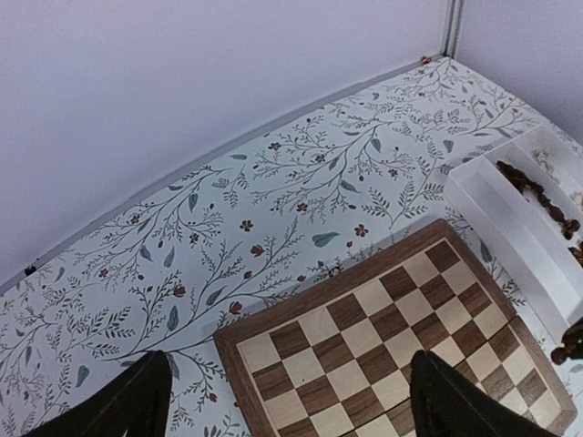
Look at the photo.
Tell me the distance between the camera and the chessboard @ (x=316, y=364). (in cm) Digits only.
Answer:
26.1
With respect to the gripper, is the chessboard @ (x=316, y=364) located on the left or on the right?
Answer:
right
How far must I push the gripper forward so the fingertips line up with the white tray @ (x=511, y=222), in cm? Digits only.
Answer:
24.2
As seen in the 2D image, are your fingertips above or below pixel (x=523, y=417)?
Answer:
above
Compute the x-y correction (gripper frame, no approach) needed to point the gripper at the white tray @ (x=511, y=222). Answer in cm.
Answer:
right 29.5; down 7.0
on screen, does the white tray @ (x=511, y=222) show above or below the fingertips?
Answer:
above
